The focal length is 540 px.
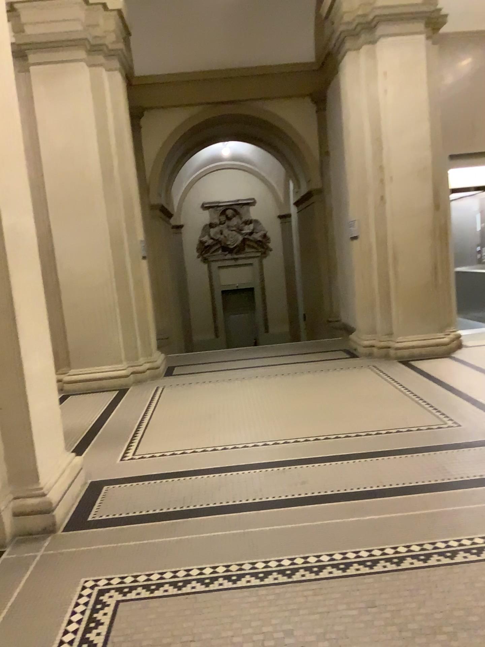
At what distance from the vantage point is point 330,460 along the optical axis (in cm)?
375

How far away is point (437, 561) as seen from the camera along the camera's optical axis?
2.44 metres

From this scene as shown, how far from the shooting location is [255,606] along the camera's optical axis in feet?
7.37

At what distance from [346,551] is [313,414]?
2.22 m

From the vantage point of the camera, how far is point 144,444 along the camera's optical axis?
4395 millimetres

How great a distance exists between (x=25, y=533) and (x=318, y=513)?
1.65 m

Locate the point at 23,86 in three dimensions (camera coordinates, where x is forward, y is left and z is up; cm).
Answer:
(333, 136, 143)

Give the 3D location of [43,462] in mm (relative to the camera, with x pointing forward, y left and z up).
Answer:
(3227, 1195, -879)

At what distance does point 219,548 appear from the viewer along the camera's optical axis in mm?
2725

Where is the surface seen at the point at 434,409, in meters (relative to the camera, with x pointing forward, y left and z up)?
(4.52, -1.63, -0.78)

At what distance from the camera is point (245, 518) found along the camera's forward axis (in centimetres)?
301

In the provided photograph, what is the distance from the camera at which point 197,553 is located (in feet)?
8.85

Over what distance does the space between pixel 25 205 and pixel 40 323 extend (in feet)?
2.42

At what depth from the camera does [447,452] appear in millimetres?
3676

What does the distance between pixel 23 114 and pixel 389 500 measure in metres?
3.18

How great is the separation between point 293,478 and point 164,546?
1035 mm

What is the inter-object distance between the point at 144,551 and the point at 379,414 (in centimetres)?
249

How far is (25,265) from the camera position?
3.22 m
